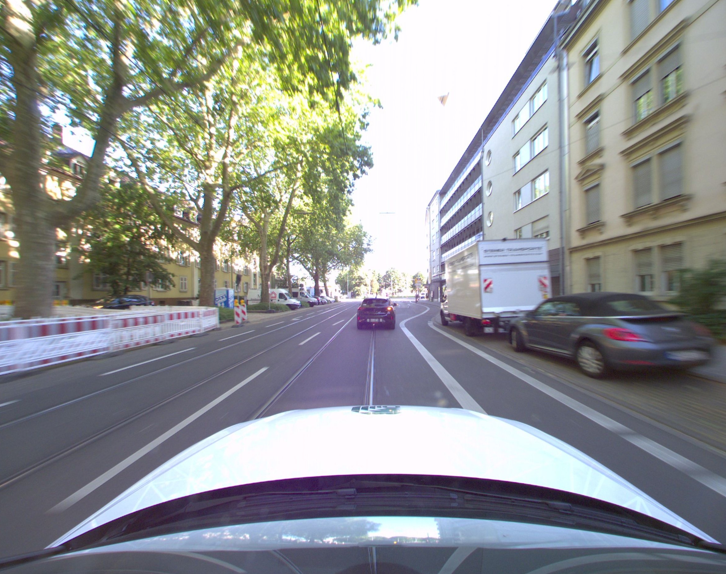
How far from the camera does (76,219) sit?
10.5 m

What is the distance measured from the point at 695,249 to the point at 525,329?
750cm

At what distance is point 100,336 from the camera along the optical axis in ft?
31.9

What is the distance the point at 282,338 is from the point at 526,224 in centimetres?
1810

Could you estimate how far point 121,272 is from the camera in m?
27.2

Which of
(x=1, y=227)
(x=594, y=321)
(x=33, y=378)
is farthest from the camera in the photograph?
(x=1, y=227)

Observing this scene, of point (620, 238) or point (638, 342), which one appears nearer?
point (638, 342)

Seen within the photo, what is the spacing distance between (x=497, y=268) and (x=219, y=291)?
900 inches

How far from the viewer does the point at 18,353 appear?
7.63m

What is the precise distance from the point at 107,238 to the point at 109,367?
63.8ft

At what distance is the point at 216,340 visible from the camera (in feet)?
36.0

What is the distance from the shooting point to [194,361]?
7.33m

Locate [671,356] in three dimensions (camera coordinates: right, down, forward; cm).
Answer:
(473, 105, 442)

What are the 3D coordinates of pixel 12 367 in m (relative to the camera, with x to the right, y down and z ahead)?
(-7.13, 1.62, 6.29)

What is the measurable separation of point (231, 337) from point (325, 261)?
36911mm

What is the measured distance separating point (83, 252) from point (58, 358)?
19063 millimetres

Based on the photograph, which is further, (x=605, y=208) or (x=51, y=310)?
(x=605, y=208)

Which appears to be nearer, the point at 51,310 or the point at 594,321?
the point at 594,321

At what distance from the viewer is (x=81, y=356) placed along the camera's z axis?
25.2ft

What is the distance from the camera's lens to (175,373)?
623 centimetres

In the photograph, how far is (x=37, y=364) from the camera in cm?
666

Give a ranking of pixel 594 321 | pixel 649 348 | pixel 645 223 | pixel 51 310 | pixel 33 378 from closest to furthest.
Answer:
1. pixel 649 348
2. pixel 594 321
3. pixel 33 378
4. pixel 51 310
5. pixel 645 223

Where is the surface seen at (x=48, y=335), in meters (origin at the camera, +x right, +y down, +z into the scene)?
(-7.06, 1.09, 6.94)
